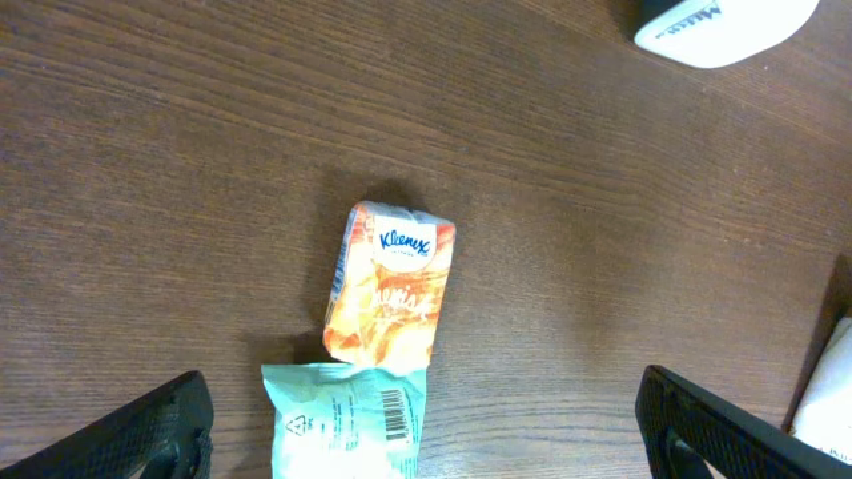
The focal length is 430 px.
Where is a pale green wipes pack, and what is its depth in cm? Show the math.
Location: (350, 407)
Edge pixels: (276, 421), (421, 421)
Span in pixels = 421 - 276 = 145 px
Physical span: about 7.0 cm
Distance = focal length * physical span / span in pixels = 430 * 7.0 / 145 = 20.8 cm
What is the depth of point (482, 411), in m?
0.268
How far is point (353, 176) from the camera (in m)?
0.223
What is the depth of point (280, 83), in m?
0.205
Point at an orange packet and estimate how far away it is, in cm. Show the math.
Location: (394, 260)
Edge pixels: (372, 365), (405, 209)
Span in pixels = sqrt((405 - 372)^2 + (365 - 209)^2) = 159 px
Physical span: about 7.8 cm
Distance = focal length * physical span / span in pixels = 430 * 7.8 / 159 = 21.1 cm
